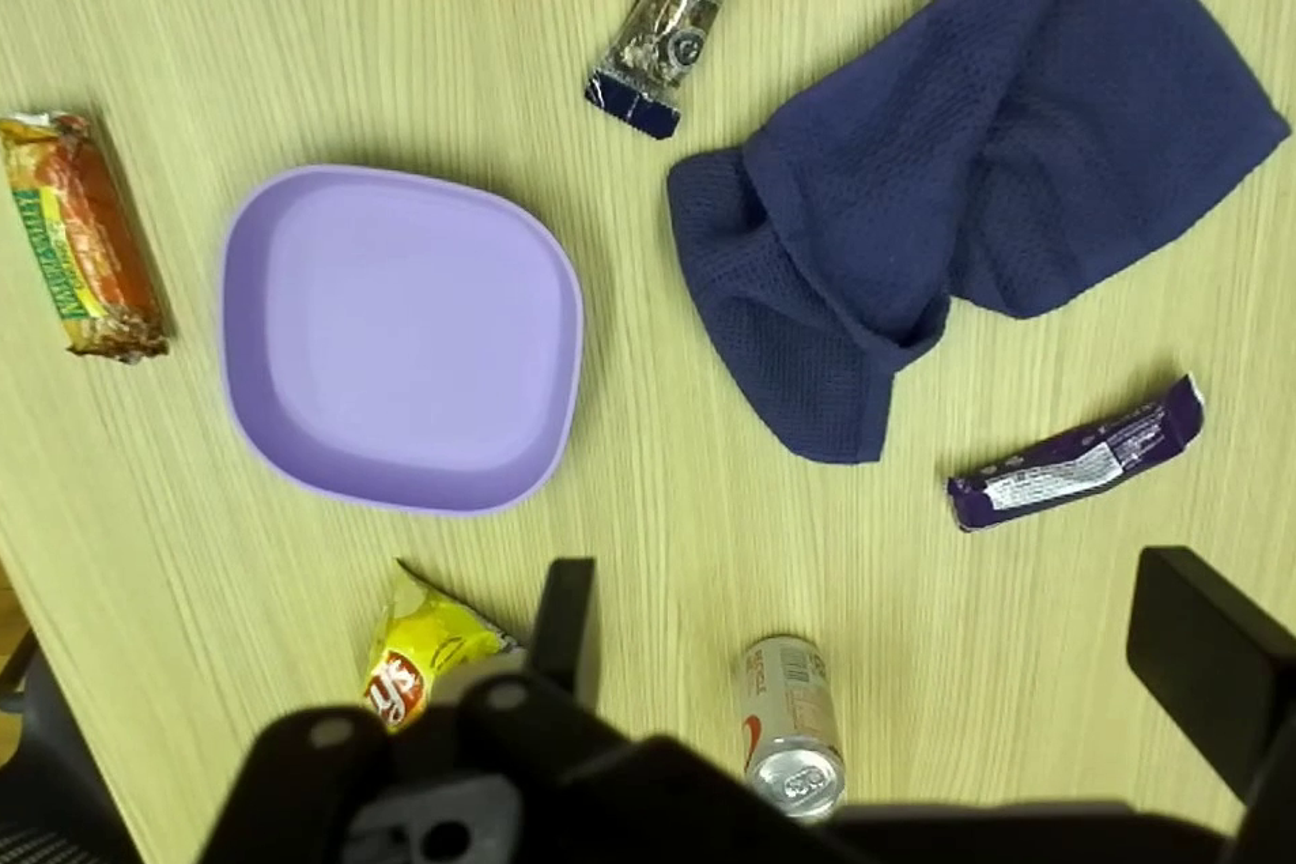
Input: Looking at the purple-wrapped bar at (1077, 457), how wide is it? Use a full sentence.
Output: Width-wise, the purple-wrapped bar at (1077, 457) comes in at 4.0 cm.
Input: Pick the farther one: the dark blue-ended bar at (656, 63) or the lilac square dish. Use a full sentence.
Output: Comparing the lilac square dish and the dark blue-ended bar at (656, 63), the more distant object is the lilac square dish.
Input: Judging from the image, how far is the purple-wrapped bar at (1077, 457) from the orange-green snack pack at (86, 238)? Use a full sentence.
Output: The purple-wrapped bar at (1077, 457) and the orange-green snack pack are 53.1 cm apart.
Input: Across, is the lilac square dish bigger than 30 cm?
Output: nope
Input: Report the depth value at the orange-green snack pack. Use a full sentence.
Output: The camera's distance to the orange-green snack pack comes out to 49.0 cm.
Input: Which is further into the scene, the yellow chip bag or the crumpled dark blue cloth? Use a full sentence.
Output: For the yellow chip bag versus the crumpled dark blue cloth, the deeper object is the yellow chip bag.
